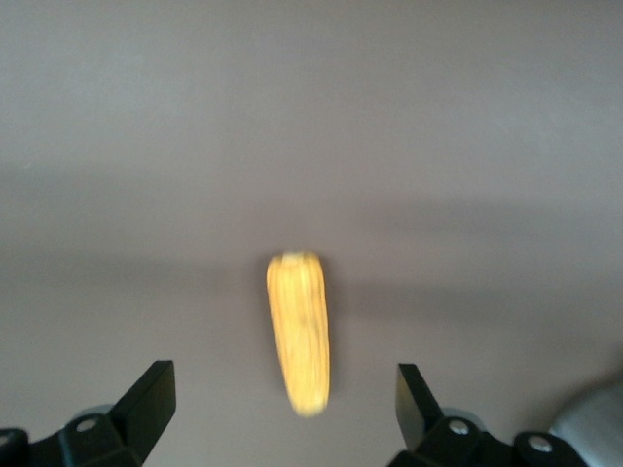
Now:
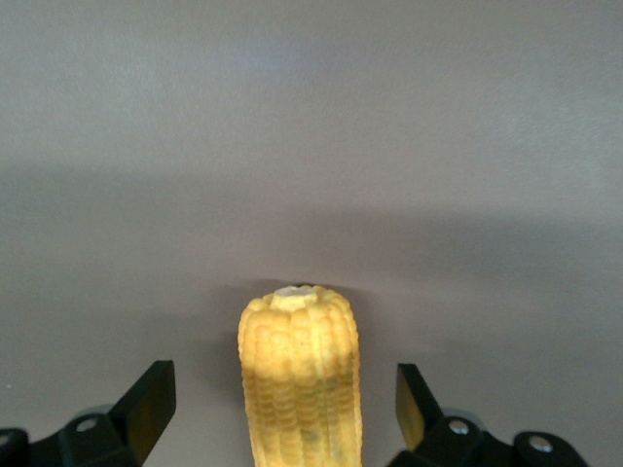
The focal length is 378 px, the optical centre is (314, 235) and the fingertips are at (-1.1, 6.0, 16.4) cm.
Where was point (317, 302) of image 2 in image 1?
[304, 262]
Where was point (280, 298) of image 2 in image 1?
[286, 258]
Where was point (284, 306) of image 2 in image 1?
[288, 264]
